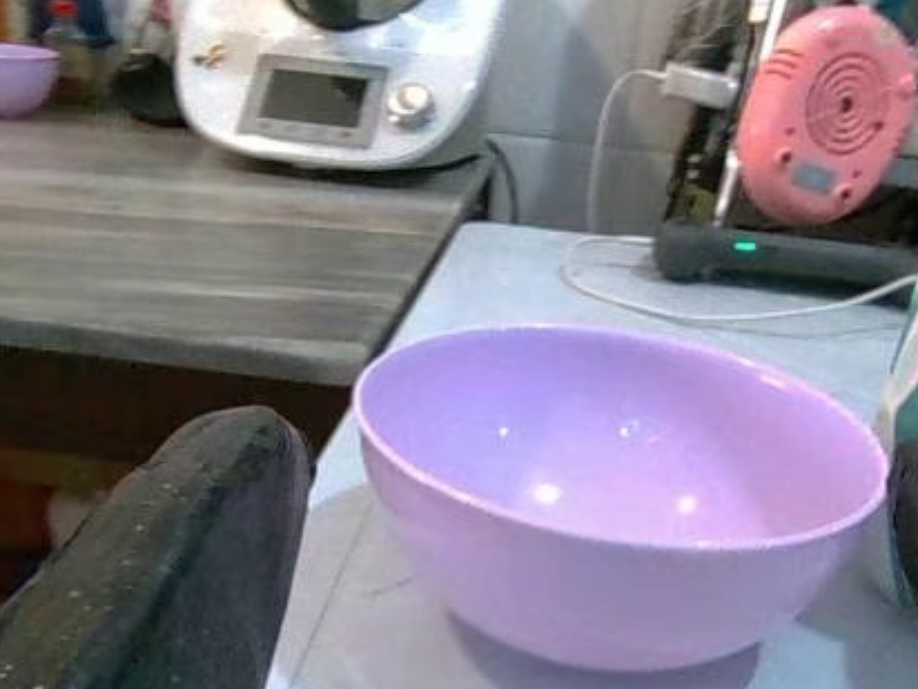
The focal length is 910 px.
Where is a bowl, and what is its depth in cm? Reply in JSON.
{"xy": [622, 500], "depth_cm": 29.7}
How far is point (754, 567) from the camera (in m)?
0.180
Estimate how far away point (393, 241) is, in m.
0.638
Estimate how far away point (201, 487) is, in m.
0.074
